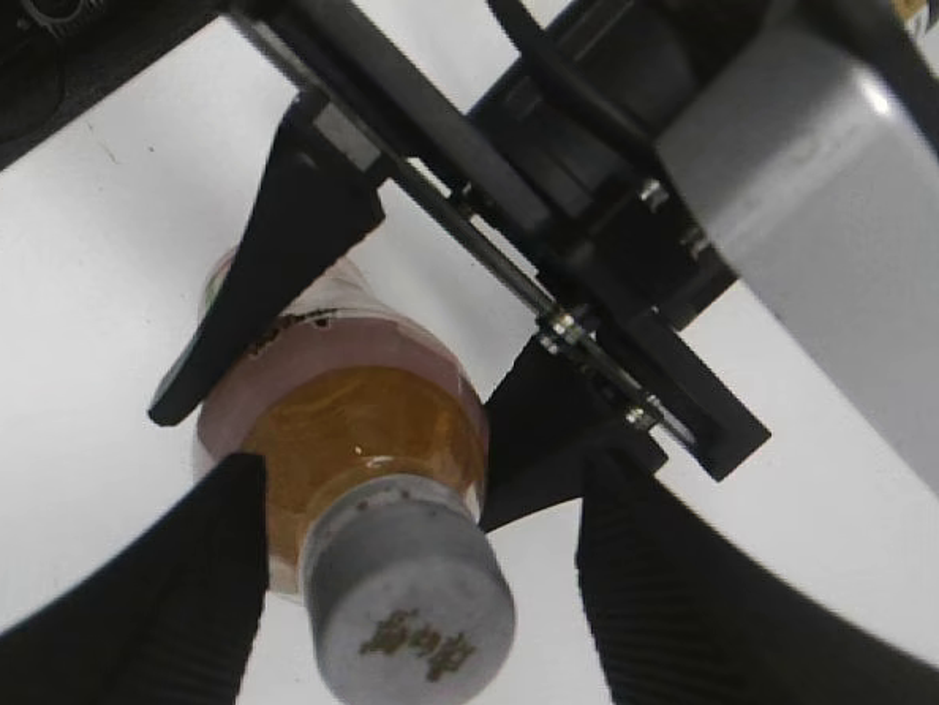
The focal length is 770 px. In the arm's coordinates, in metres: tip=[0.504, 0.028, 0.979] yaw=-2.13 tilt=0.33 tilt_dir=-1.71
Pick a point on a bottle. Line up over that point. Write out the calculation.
Bottle: at (361, 411)
Where the gripper would land: (429, 512)
Error right in the picture ≈ -0.005 m
Error up in the picture ≈ 0.008 m
Picture right, in the arm's axes = (cos(yaw), sin(yaw)) = (cos(-2.13), sin(-2.13)) = (-0.531, -0.848)
Picture up, in the arm's axes = (-sin(yaw), cos(yaw)) = (0.848, -0.531)
Move = error right × picture right + error up × picture up = -0.005 × (-0.531, -0.848) + 0.008 × (0.848, -0.531) = (0.009, 0.000) m
New position = tip + move = (0.504, 0.028) + (0.009, 0.000) = (0.513, 0.028) m
Length of the move = √(0.009² + 0.000²) = 0.009 m
Lined up before the move (within 0.02 m)? 0.009 < 0.02, so yes
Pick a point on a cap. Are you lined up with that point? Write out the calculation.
Cap: at (410, 604)
Where the gripper would land: (429, 512)
Error right in the picture ≈ -0.008 m
Error up in the picture ≈ -0.005 m
Picture right, in the arm's axes = (cos(yaw), sin(yaw)) = (cos(-2.13), sin(-2.13)) = (-0.531, -0.848)
Picture up, in the arm's axes = (-sin(yaw), cos(yaw)) = (0.848, -0.531)
Move = error right × picture right + error up × picture up = -0.008 × (-0.531, -0.848) + (-0.005) × (0.848, -0.531) = (0.000, 0.009) m
New position = tip + move = (0.504, 0.028) + (0.000, 0.009) = (0.504, 0.037) m
Length of the move = √(0.000² + 0.009²) = 0.009 m
Lined up (within 0.02 m)? 0.009 < 0.02, so yes
